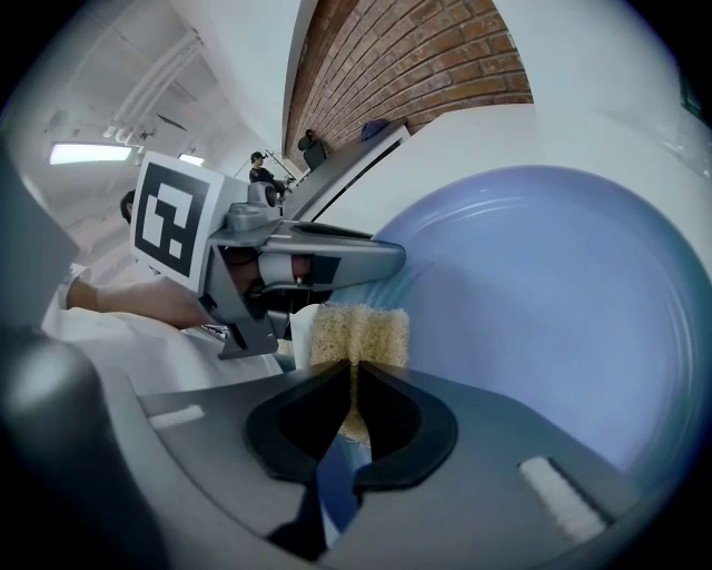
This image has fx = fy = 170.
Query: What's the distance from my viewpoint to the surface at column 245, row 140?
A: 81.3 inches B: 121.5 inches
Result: B: 121.5 inches
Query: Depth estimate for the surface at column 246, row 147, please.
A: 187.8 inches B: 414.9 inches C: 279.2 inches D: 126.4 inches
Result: D: 126.4 inches
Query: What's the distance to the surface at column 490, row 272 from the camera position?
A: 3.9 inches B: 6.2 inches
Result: A: 3.9 inches
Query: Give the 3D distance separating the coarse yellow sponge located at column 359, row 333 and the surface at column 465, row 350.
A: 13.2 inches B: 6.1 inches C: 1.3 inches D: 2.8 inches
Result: D: 2.8 inches
